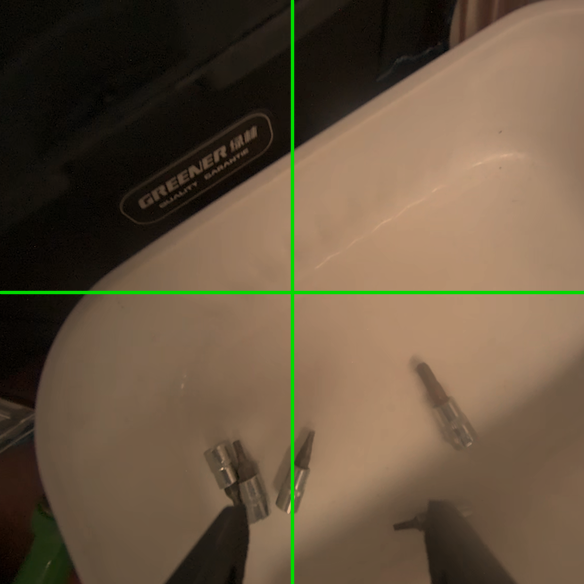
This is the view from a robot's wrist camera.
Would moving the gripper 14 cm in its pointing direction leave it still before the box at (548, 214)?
No.
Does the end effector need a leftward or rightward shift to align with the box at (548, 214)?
Right.
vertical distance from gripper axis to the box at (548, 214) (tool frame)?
Up by 5.4 cm.
